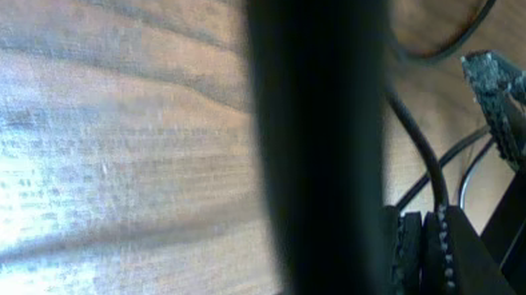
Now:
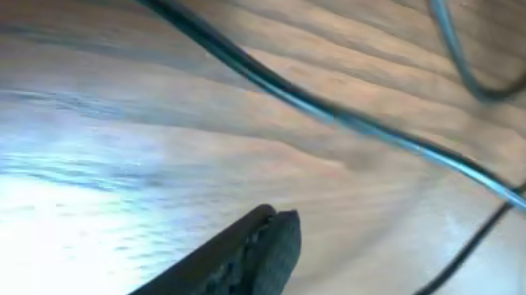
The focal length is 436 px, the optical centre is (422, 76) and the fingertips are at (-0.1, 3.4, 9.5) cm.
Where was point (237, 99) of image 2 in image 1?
[137, 35]
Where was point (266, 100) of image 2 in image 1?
[172, 39]
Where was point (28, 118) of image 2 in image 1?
out of view
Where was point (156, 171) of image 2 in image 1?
[28, 110]
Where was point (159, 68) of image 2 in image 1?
out of view
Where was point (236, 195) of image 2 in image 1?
[132, 144]
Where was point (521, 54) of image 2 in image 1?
[452, 18]
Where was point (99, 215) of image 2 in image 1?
out of view
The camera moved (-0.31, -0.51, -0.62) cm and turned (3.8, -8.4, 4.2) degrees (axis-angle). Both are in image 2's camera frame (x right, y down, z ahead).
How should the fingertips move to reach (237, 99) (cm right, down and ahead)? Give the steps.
Match in image 1: (137, 35)
Lens distortion: small, but the parallax is too slight for a reliable depth
Depth: about 13.5 cm
Right of the camera = (x - centre x) * depth / focal length = (237 - 422) * 13.5 / 436 = -5.7 cm
Down from the camera = (y - centre y) * depth / focal length = (99 - 76) * 13.5 / 436 = 0.7 cm
From the fingertips = (right, down, depth) - fingertips = (-5.7, 0.7, 13.5) - (-0.1, 3.4, 9.5) = (-5.6, -2.7, 4.0) cm
Between the fingers? no
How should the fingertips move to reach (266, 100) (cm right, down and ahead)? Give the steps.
Match in image 1: (172, 39)
Lens distortion: small
Corrected for the turn = (172, 39) rotated by (-3.8, 8.4, -4.2) degrees = (250, 84)
Shift in x = 250 - 266 = -16 px
Pixels from centre = 250 - 422 = -172 px
Depth = (focal length * move right - pixels from centre * move ahead) / shift = (436 * (-0.31) - (-172) * (-0.62)) / (-16) = (-135.16 - 106.64) / (-16) = -241.8 / (-16) = 15.1 cm
Right of the camera = (x - centre x) * depth / focal length = (266 - 422) * 15.1 / 436 = -5.4 cm
Down from the camera = (y - centre y) * depth / focal length = (100 - 76) * 15.1 / 436 = 0.8 cm
From the fingertips = (right, down, depth) - fingertips = (-5.4, 0.8, 15.1) - (-0.1, 3.4, 9.5) = (-5.3, -2.6, 5.6) cm
Between the fingers? no
